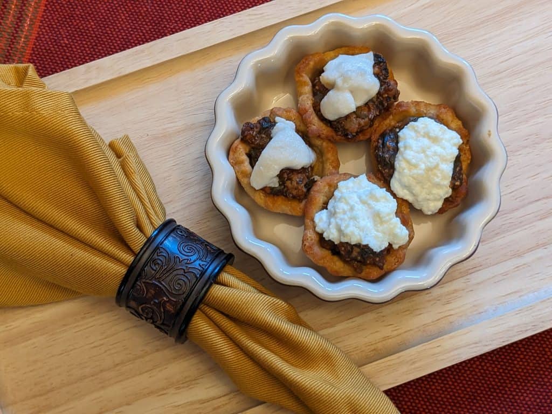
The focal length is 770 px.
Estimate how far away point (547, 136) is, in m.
0.374
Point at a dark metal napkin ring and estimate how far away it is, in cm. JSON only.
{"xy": [170, 278], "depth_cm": 32.3}
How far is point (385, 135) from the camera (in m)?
0.357
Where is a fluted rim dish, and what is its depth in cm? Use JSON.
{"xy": [309, 274], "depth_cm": 33.5}
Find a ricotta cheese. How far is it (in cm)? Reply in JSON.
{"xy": [425, 163], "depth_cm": 34.2}
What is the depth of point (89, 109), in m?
0.384
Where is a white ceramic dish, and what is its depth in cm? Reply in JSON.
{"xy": [413, 82], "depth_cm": 38.3}
